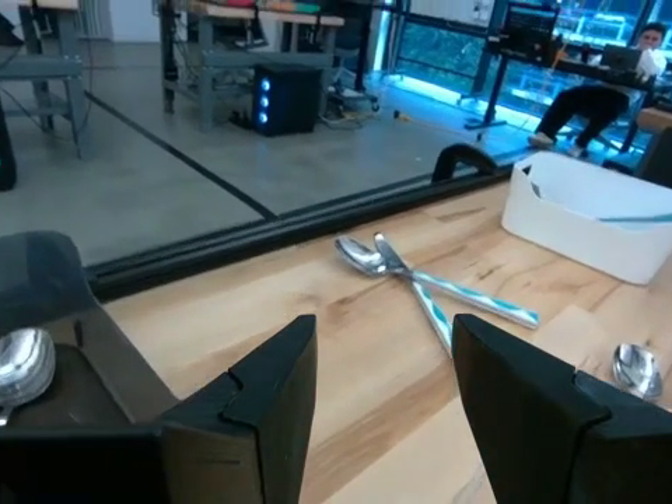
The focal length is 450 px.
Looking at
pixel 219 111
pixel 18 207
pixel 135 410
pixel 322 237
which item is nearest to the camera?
pixel 135 410

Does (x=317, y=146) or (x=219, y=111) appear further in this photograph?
(x=219, y=111)

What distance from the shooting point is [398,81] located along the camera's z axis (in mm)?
5224

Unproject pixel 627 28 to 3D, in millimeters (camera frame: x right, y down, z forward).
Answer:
(2394, -1831, 3654)

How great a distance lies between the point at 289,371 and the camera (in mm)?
75

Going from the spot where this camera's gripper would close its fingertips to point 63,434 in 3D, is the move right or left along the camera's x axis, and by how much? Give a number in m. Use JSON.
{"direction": "left", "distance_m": 0.033}

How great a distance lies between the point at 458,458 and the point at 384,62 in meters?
5.43

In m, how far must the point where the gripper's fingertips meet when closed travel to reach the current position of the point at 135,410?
0.21

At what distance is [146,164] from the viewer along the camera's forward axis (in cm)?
264.7

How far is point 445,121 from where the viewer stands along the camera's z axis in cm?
437.9

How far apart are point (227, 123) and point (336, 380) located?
3.48 meters

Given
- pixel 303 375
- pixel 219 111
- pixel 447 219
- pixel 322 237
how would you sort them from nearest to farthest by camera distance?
pixel 303 375, pixel 322 237, pixel 447 219, pixel 219 111

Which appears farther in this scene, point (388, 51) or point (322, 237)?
point (388, 51)

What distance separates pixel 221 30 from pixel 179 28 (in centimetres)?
34.9

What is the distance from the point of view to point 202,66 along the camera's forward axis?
3.06 meters

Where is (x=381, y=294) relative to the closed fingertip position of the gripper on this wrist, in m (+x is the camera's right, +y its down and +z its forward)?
(0.030, 0.019, 0.308)

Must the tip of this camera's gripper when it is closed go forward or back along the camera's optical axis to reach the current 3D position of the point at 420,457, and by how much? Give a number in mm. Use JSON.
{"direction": "forward", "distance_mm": 164}

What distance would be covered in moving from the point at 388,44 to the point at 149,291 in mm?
5336

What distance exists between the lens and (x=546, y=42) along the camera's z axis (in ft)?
11.73

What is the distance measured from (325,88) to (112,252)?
2315 mm

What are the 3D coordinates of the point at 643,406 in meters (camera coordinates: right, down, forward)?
(0.043, 0.022, 0.062)

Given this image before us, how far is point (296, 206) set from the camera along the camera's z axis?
2434 mm

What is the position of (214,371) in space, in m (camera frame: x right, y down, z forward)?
(-0.083, 0.082, 0.312)

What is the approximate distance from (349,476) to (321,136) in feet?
11.34

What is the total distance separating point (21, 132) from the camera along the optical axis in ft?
9.21

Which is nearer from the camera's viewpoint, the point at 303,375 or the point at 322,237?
the point at 303,375

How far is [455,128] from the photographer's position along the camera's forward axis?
4220 mm
